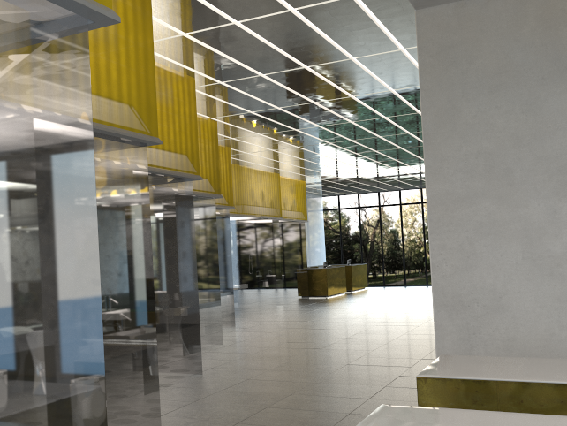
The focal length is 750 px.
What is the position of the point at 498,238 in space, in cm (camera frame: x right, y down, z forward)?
(249, 32, 1031)

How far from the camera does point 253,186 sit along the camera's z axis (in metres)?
32.0

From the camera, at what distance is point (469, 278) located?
409 inches

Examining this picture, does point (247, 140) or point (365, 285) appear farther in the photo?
point (365, 285)

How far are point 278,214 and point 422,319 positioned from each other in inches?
395

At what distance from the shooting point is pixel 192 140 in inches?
592

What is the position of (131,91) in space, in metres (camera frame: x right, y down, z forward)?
(-1.88, -1.55, 9.49)

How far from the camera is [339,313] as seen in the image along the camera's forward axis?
98.1 feet

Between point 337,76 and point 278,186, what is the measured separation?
61.1ft

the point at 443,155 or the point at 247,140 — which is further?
the point at 247,140

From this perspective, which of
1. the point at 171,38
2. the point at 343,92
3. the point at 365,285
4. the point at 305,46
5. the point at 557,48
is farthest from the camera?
the point at 365,285

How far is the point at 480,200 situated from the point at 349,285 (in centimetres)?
3489

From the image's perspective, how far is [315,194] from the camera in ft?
163

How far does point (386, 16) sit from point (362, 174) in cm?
2583

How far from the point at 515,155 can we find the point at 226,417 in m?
5.04

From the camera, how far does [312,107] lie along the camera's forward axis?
19.8 metres

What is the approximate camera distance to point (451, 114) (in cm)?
1052

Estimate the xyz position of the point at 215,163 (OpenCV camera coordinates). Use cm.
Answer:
(-176, -129, 2013)

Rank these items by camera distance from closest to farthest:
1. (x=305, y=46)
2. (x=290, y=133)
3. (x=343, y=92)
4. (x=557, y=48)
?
(x=557, y=48) → (x=305, y=46) → (x=343, y=92) → (x=290, y=133)

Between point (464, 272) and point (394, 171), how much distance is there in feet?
90.7

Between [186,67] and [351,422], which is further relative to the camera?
[186,67]

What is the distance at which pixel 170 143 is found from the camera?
1408 centimetres

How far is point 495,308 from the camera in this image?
10.3m
